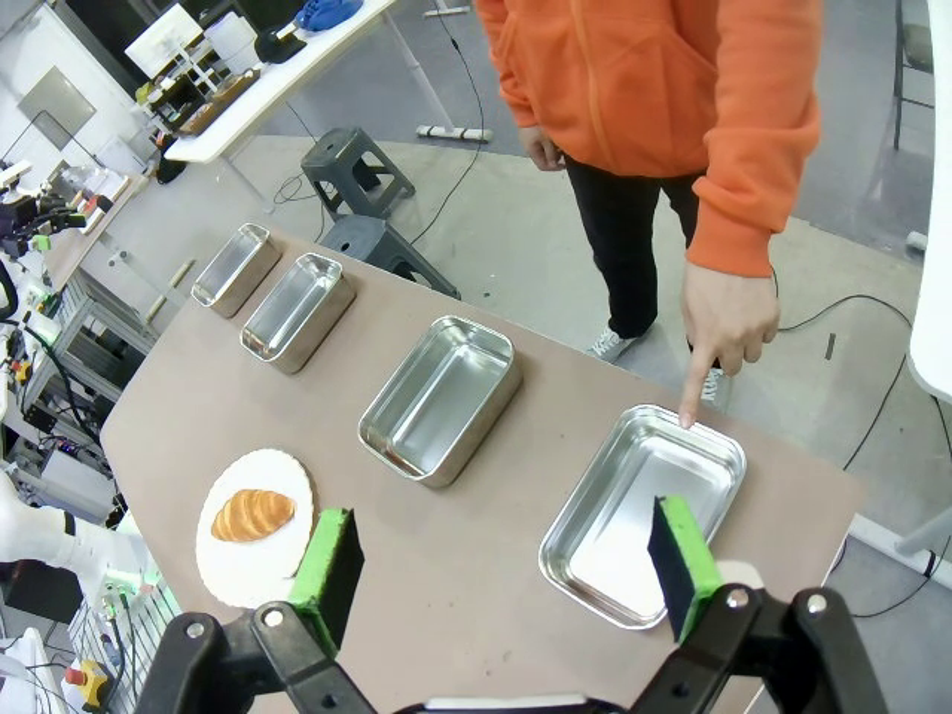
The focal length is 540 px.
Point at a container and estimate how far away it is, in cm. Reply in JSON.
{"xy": [424, 424], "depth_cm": 63.1}
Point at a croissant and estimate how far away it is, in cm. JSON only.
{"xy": [253, 513], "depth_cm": 61.9}
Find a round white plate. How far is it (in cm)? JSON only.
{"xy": [246, 573], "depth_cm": 61.8}
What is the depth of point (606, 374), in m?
0.565
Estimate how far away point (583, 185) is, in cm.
102.8
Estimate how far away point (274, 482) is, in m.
0.674
